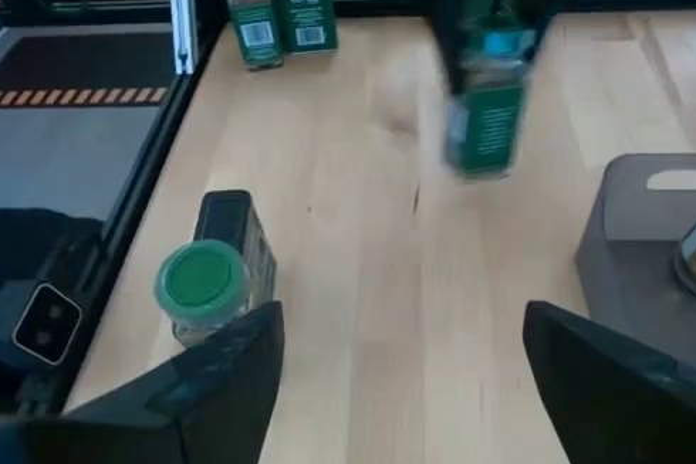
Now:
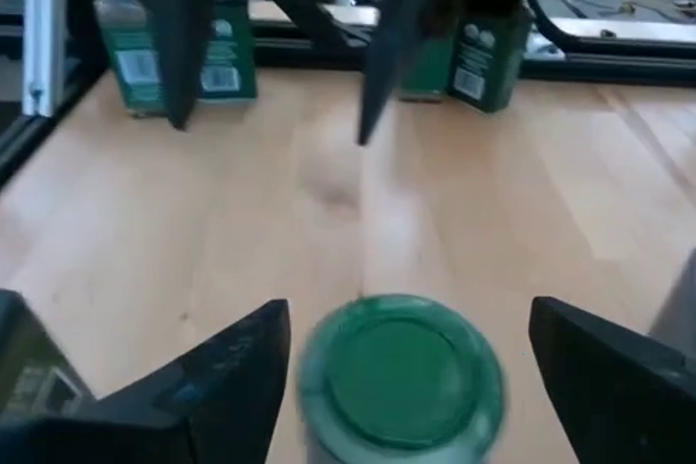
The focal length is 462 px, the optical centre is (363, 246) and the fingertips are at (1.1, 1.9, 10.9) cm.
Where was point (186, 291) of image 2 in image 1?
[308, 193]
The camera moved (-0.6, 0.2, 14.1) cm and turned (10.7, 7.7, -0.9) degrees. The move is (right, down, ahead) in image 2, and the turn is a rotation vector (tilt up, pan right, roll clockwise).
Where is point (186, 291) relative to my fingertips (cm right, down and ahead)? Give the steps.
In image 1: (308, 193)
Lens distortion: small
Corrected for the turn = (308, 193) rotated by (-10.7, -7.7, 0.9) degrees = (244, 278)
Disparity in x = 244 − 186 = 58 px
Pixels from centre = 244 − 363 = -119 px
Depth = (focal length × move right − pixels from centre × move ahead) ÷ disparity = (462 × (-0.6) − (-119) × 14.1) ÷ 58 = (-277.2 − (-1677.9)) ÷ 58 = 1400.7 ÷ 58 = 24.2 cm
Right of the camera = (x − centre x) × depth ÷ focal length = (186 − 363) × 24.2 ÷ 462 = -9.3 cm
Down from the camera = (y − centre y) × depth ÷ focal length = (291 − 246) × 24.2 ÷ 462 = 2.4 cm
From the fingertips = (right, down, depth) − fingertips = (-9.3, 2.4, 24.2) − (1.1, 1.9, 10.9) = (-10.4, 0.5, 13.3) cm
If I closed now, would that point be between the fingertips? no
